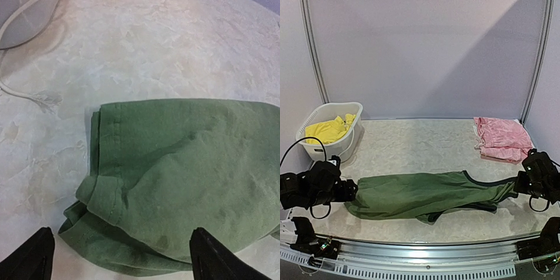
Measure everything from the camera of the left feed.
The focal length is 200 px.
The distance from the camera to the white drawstring seen at (6, 89) is 7.6 in.
The folded hem seen at (110, 205) lies at roughly 5.6 in from the camera.
Comparing point (41, 130) with point (241, 97), the nearer to the camera is point (41, 130).
The depth of point (226, 90) is 11.2 in.
Point (187, 110) appears at a camera distance of 9.3 in.
Point (148, 160) sits 8.0 in from the camera.
The z-distance from the camera to point (53, 124) is 7.9 in.
Looking through the camera, point (262, 269) is about 8.5 in away.
